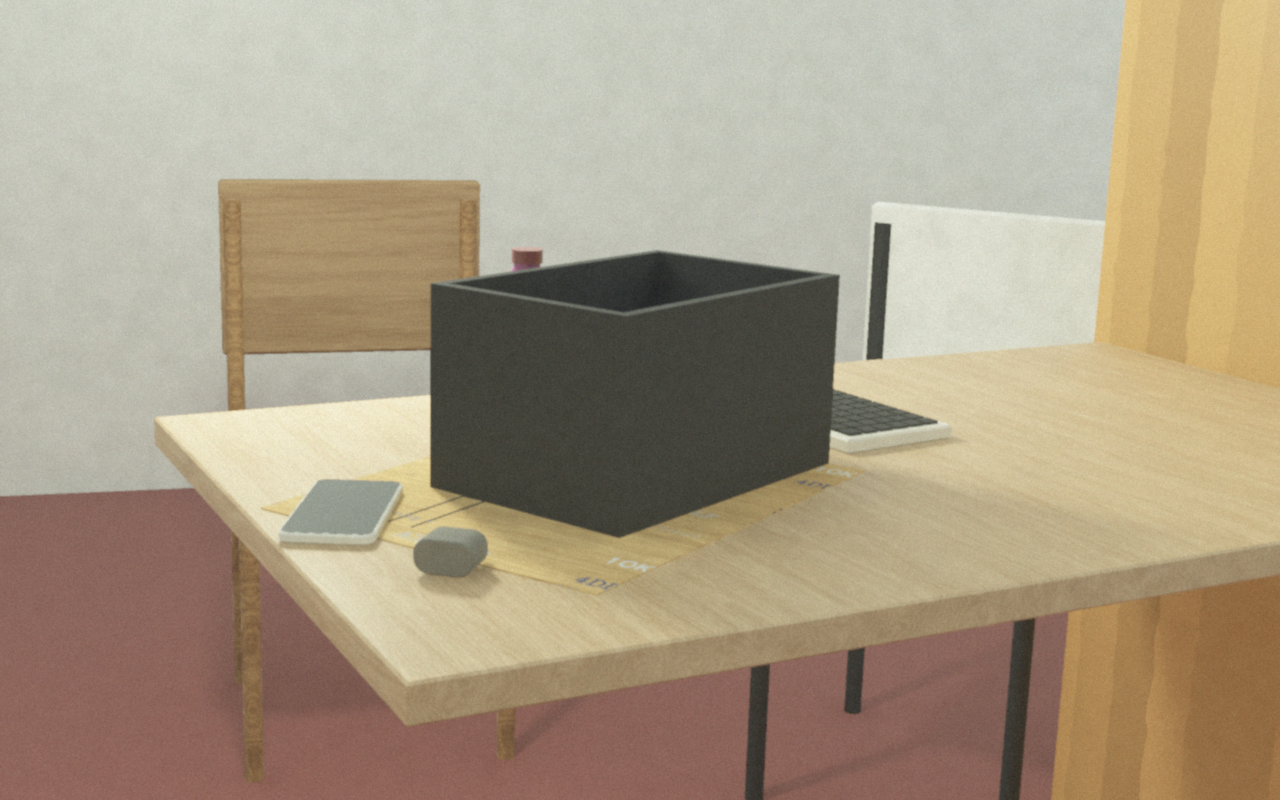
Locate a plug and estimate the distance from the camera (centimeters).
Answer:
(450, 551), 115.7 centimeters

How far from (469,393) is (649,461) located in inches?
6.43

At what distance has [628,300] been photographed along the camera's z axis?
153.3cm

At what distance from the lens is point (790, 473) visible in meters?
1.442

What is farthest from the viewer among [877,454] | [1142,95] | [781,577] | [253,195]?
[253,195]

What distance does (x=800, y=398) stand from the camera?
1.435 m

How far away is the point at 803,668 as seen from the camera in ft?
9.769

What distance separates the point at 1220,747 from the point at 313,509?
122.8cm

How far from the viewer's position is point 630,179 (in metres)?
4.082

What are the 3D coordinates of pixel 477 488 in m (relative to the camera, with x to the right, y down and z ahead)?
(-0.131, 0.071, 1.344)

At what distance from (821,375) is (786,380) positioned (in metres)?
0.056

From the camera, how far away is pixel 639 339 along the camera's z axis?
1239mm

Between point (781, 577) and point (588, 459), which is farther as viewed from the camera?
point (588, 459)

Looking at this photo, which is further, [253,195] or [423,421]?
[253,195]

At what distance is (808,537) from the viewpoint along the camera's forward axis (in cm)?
128.0

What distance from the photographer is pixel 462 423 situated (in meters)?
1.343

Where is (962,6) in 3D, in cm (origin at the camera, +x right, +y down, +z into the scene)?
(81.3, -99.2, 421.2)

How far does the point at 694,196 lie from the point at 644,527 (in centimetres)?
291.8
